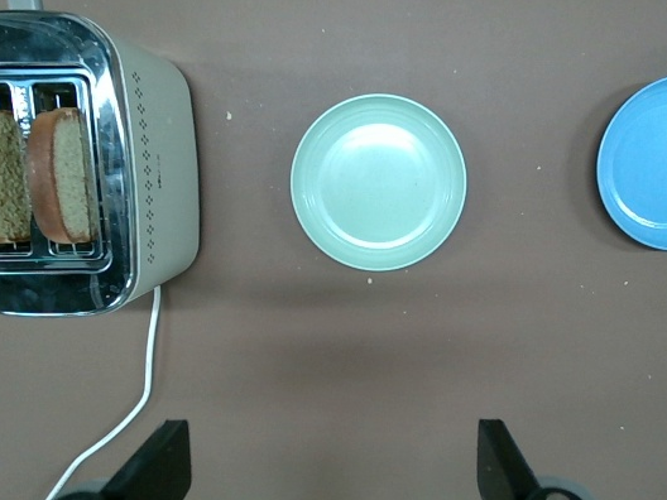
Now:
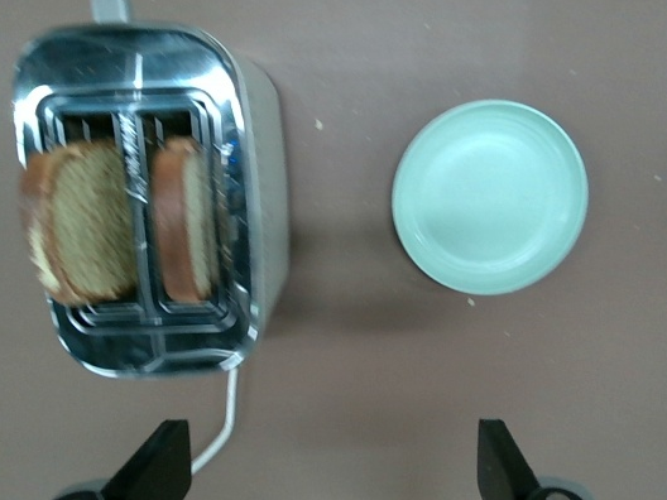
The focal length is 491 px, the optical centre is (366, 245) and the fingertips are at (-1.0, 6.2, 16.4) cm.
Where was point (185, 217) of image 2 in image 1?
[54, 167]
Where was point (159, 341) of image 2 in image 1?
[46, 282]
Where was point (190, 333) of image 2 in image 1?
[71, 274]
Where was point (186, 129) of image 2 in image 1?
[74, 101]
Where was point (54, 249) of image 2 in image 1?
out of view
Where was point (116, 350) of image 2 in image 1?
[10, 289]
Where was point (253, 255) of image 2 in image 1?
[128, 209]
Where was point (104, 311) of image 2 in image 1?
[1, 255]
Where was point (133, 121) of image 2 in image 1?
[28, 92]
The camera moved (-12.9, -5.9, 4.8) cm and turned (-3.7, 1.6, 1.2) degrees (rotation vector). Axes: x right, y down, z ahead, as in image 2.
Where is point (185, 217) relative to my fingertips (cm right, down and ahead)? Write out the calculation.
Same point in image 1: (54, 167)
Lens distortion: small
Corrected for the turn = (54, 167) rotated by (3.7, -1.6, -1.2) degrees = (28, 139)
Shift in x = 28 - 185 = -157 px
Pixels from centre = 28 - 366 = -338 px
Depth = (focal length × move right - pixels from centre × move ahead) / shift = (491 × (-12.9) - (-338) × 4.8) / (-157) = (-6333.9 - (-1622.4)) / (-157) = -4711.5 / (-157) = 30.0 cm
Right of the camera = (x - centre x) × depth / focal length = (185 - 366) × 30.0 / 491 = -11.1 cm
Down from the camera = (y - centre y) × depth / focal length = (217 - 245) × 30.0 / 491 = -1.7 cm
From the fingertips = (right, down, depth) - fingertips = (-11.1, -1.7, 30.0) - (-1.0, 6.2, 16.4) = (-10.1, -7.9, 13.6) cm
Between the fingers? no
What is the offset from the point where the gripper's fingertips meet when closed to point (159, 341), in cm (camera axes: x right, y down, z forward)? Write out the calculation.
Same point in image 1: (46, 282)
Lens distortion: small
Corrected for the turn = (46, 282) rotated by (3.7, -1.6, -1.2) degrees = (28, 258)
Shift in x = 28 - 159 = -131 px
Pixels from centre = 28 - 366 = -338 px
Depth = (focal length × move right - pixels from centre × move ahead) / shift = (491 × (-12.9) - (-338) × 4.8) / (-131) = (-6333.9 - (-1622.4)) / (-131) = -4711.5 / (-131) = 36.0 cm
Right of the camera = (x - centre x) × depth / focal length = (159 - 366) × 36.0 / 491 = -15.2 cm
Down from the camera = (y - centre y) × depth / focal length = (341 - 245) × 36.0 / 491 = 7.0 cm
From the fingertips = (right, down, depth) - fingertips = (-15.2, 7.0, 36.0) - (-1.0, 6.2, 16.4) = (-14.2, 0.8, 19.6) cm
Between the fingers? no
